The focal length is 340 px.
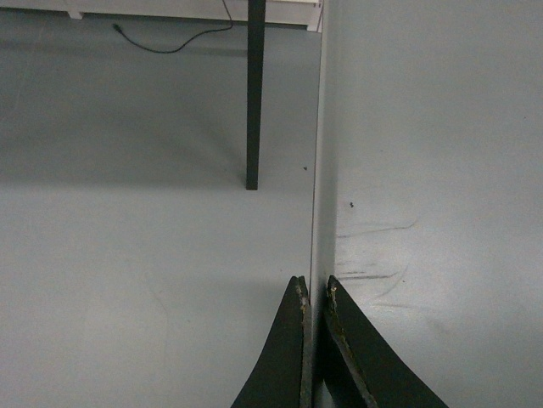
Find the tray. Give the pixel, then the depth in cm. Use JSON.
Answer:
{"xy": [425, 170], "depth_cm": 12.1}

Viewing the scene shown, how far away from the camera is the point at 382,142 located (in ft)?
0.396

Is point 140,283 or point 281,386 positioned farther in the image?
point 140,283

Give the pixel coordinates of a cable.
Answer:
(167, 52)

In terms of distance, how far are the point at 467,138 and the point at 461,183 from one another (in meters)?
0.018

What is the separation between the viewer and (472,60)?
13.5cm

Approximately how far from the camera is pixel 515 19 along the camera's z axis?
0.467ft

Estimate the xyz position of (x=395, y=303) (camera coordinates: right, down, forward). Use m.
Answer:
(0.033, 0.026, 0.098)

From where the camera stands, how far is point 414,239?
110mm

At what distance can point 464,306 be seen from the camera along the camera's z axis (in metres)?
0.106

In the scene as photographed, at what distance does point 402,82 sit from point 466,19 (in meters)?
0.046

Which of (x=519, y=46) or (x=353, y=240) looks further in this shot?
(x=519, y=46)

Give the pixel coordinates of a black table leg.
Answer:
(253, 93)

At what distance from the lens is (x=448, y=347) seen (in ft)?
0.345

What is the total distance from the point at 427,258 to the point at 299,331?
57mm

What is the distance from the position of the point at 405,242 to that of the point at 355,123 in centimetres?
4.6

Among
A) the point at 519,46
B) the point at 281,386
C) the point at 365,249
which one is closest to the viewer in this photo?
the point at 281,386

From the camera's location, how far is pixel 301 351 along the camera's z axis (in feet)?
0.225

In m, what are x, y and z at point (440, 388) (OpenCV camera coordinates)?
(0.052, 0.057, 0.109)

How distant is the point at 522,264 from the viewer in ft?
0.367
